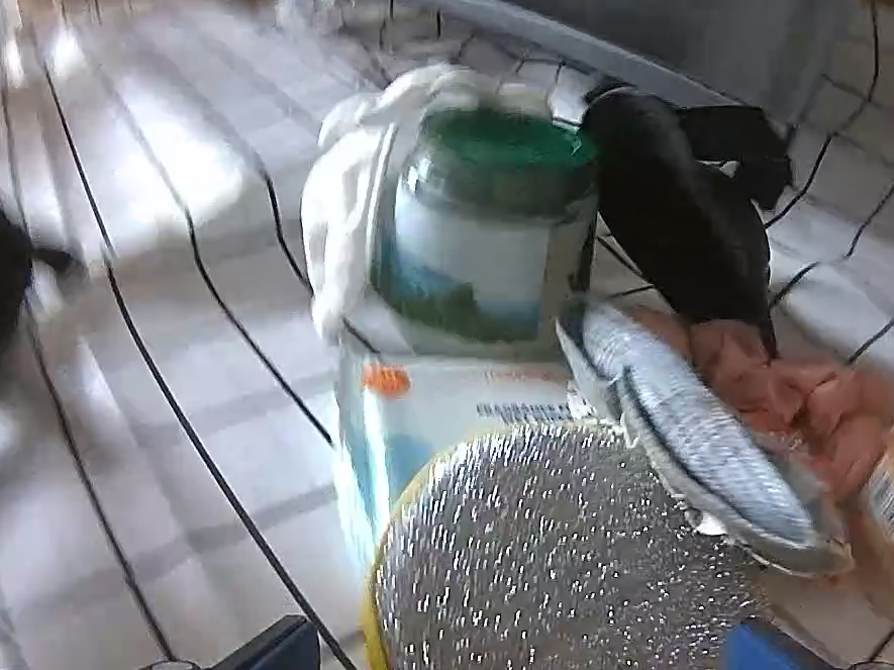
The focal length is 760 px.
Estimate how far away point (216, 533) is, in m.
0.193
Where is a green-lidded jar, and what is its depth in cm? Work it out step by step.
Pixel: (489, 243)
Endpoints: (394, 201), (590, 250)
Size in pixels = sqrt((590 - 394)^2 + (250 - 201)^2) = 202 px
Actual size: about 6.9 cm
Depth = focal length * actual size / size in pixels = 760 * 6.9 / 202 = 26.0 cm
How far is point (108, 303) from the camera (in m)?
0.252
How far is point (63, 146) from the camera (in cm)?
34.9
